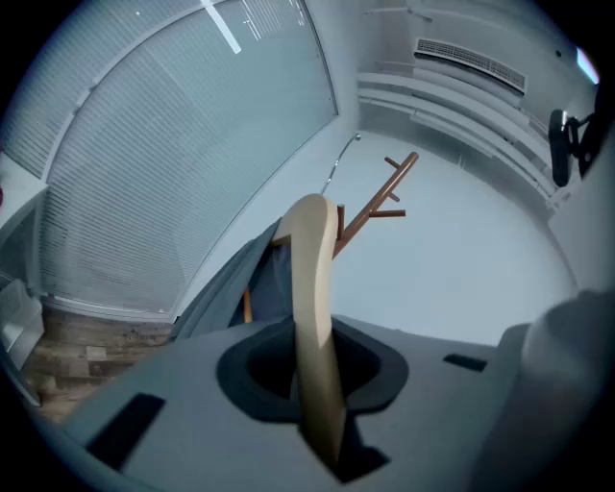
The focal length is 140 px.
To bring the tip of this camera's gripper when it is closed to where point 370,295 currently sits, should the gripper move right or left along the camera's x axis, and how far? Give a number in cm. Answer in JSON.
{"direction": "right", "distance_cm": 35.2}

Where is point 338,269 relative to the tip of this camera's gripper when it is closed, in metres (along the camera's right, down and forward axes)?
(0.179, 0.102, 0.761)

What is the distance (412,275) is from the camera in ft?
2.417

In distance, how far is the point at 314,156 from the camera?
104.7 cm

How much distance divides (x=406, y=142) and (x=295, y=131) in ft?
3.319

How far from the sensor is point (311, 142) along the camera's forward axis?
0.946m

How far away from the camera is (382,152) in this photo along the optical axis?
3.389 feet

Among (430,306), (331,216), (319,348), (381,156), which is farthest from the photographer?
(381,156)

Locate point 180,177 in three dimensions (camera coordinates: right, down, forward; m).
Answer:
(-0.587, -0.308, 0.501)

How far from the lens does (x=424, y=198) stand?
2.755 feet

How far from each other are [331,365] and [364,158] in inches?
52.94

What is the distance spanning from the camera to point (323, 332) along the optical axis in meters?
0.085

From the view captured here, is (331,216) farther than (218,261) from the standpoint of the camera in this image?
No

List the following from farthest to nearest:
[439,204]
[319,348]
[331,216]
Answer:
[439,204], [331,216], [319,348]

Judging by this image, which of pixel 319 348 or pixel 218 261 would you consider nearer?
pixel 319 348

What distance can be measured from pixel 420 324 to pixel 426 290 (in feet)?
0.651

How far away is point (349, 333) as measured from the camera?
74 millimetres

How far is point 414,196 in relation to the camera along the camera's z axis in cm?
86.4

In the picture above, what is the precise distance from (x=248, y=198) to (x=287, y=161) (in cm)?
36.7

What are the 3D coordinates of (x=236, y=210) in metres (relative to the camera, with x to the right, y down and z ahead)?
(-0.448, -0.210, 0.845)

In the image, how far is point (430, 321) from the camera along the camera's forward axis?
24.83 inches

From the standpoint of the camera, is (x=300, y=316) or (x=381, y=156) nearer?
(x=300, y=316)

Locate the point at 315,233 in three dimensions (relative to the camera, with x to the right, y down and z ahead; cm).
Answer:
(0.5, -0.8, 10.3)

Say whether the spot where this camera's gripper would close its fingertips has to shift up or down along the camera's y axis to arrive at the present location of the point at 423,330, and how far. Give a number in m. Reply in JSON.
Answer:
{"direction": "down", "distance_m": 0.441}

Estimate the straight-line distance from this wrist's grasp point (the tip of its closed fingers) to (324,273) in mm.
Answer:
36

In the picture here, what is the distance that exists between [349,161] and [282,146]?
1.901 ft

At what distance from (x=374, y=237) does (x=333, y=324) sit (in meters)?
0.879
